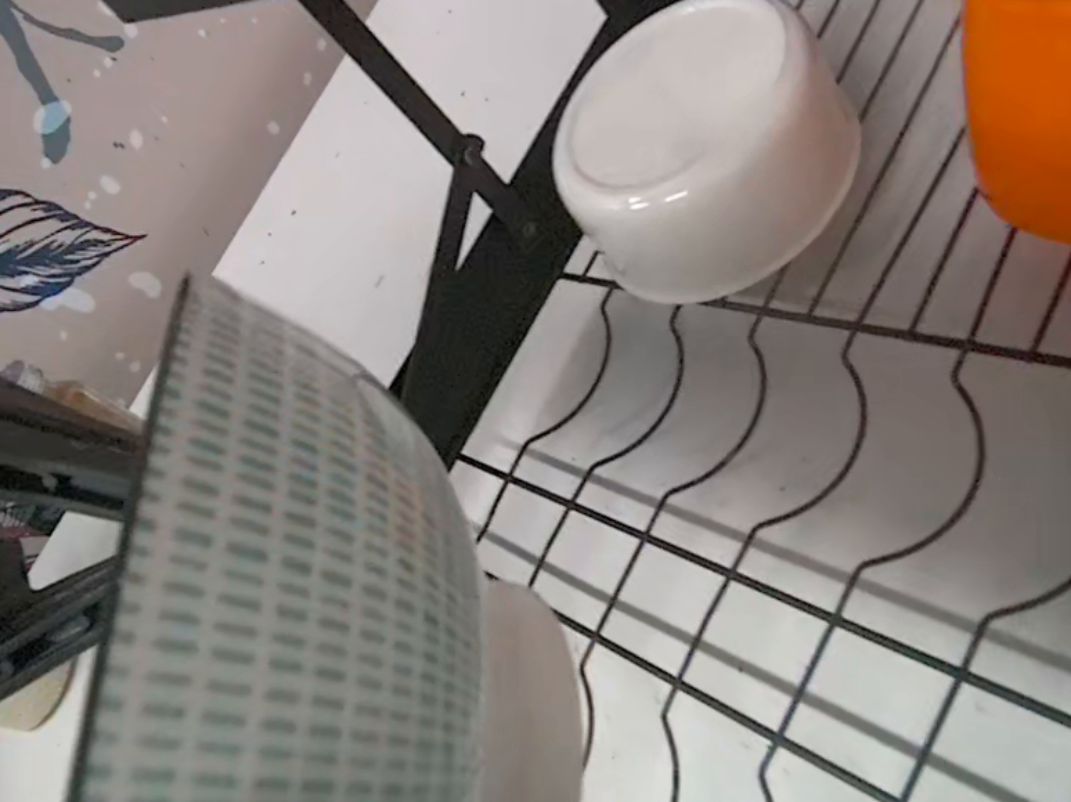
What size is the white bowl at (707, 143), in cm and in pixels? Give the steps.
Real span ≈ 10.9 cm
Opposite edges: (627, 33), (789, 260)
Apparent span = sqrt((789 - 627)^2 + (260 - 33)^2) = 279 px
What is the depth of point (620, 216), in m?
0.34
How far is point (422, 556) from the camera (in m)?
0.10
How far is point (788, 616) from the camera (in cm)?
28.6
